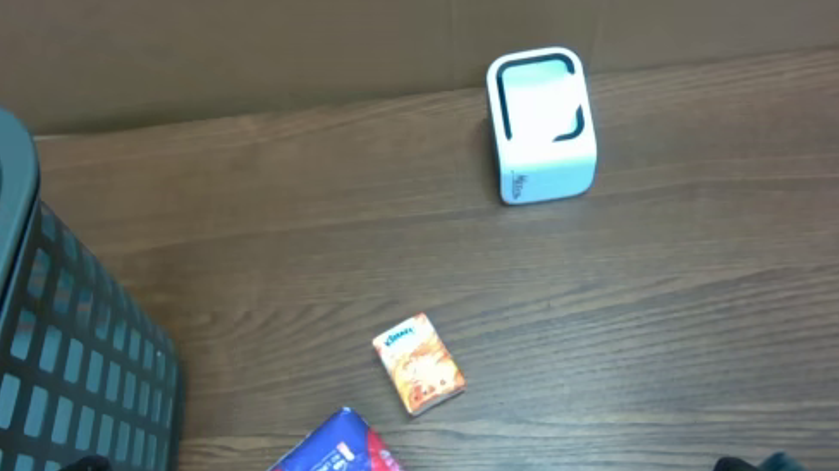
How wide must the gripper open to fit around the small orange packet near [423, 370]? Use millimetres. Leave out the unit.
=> 52
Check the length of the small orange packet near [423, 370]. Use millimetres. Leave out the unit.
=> 75
